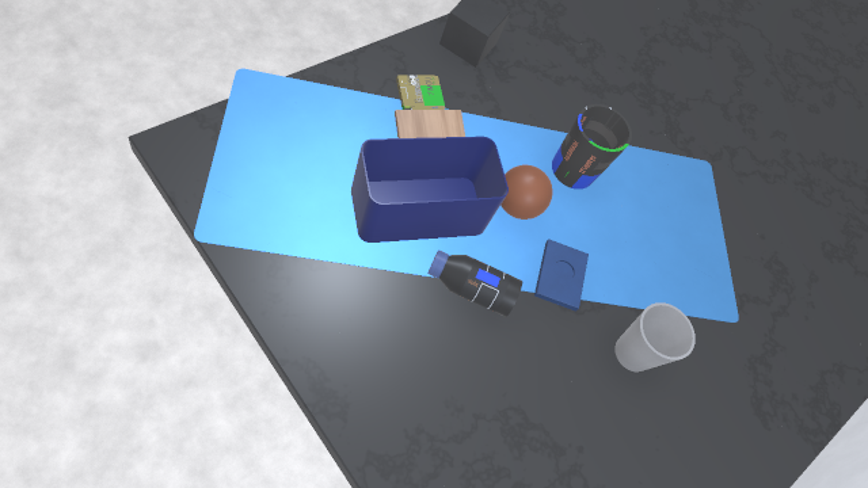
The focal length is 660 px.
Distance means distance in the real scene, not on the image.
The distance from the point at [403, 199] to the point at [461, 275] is 13 cm.
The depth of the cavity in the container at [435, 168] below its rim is 9 cm.
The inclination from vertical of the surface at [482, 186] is 1 degree.
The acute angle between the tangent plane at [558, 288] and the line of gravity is 89 degrees.
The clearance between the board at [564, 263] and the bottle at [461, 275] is 3 cm.
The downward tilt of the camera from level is 59 degrees.
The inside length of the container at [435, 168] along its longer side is 15 cm.
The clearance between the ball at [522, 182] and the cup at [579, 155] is 4 cm.
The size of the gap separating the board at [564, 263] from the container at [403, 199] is 8 cm.
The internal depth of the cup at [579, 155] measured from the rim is 9 cm.
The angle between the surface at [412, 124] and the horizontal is 10 degrees.
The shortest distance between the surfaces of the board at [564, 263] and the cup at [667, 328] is 6 cm.
